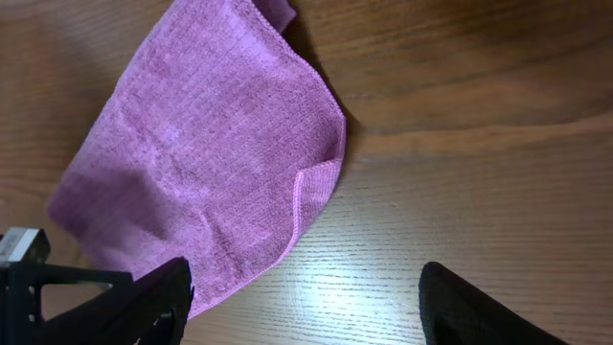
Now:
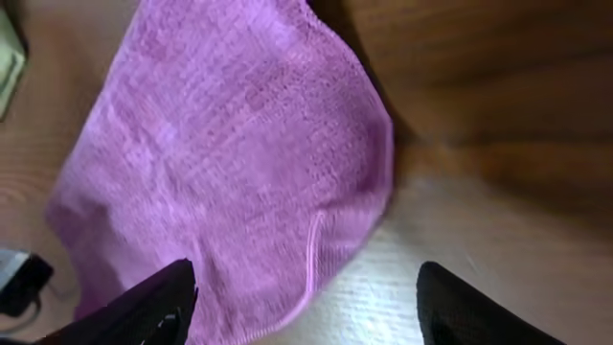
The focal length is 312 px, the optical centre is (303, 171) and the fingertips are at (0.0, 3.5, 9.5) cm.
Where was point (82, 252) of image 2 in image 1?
[94, 238]
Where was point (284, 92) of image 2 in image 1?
[269, 100]
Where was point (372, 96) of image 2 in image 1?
[332, 102]
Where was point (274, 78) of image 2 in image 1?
[261, 90]
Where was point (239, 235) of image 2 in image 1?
[240, 205]
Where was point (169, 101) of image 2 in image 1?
[172, 107]
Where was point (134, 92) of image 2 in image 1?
[141, 101]
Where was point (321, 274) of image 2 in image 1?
[303, 220]
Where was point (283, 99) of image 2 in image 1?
[269, 104]
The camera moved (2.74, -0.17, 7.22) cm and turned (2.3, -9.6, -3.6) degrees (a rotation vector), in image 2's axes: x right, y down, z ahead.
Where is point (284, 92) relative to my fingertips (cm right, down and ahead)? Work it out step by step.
In image 1: (269, 100)
Lens distortion: small
Without the rotation = (269, 100) rotated by (-2.3, 9.6, 3.6) degrees = (326, 113)
Parallax in x = 326 - 284 = 42 px
Pixels from centre = 326 - 303 = 23 px
Depth = (focal length · move right - pixels from centre · move ahead) / parallax = (312 · 2.74 - 23 · 7.22) / 42 = (854.88 - 166.06) / 42 = 688.82 / 42 = 16.4 cm
Right of the camera = (x - centre x) · depth / focal length = (284 - 303) · 16.4 / 312 = -1.0 cm
Down from the camera = (y - centre y) · depth / focal length = (92 - 171) · 16.4 / 312 = -4.2 cm
From the fingertips = (right, down, depth) - fingertips = (-1.0, -4.2, 16.4) - (0.0, 3.5, 9.5) = (-1.0, -7.7, 6.9) cm
Between the fingers? no
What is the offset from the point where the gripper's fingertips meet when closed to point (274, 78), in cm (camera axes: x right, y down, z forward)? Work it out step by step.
In image 1: (261, 90)
Lens distortion: small
Without the rotation = (261, 90) rotated by (-2.3, 9.6, 3.6) degrees = (318, 103)
Parallax in x = 318 - 274 = 44 px
Pixels from centre = 318 - 303 = 15 px
Depth = (focal length · move right - pixels from centre · move ahead) / parallax = (312 · 2.74 - 15 · 7.22) / 44 = (854.88 - 108.3) / 44 = 746.58 / 44 = 17.0 cm
Right of the camera = (x - centre x) · depth / focal length = (274 - 303) · 17.0 / 312 = -1.6 cm
Down from the camera = (y - centre y) · depth / focal length = (78 - 171) · 17.0 / 312 = -5.1 cm
From the fingertips = (right, down, depth) - fingertips = (-1.6, -5.1, 17.0) - (0.0, 3.5, 9.5) = (-1.6, -8.6, 7.5) cm
Between the fingers? no
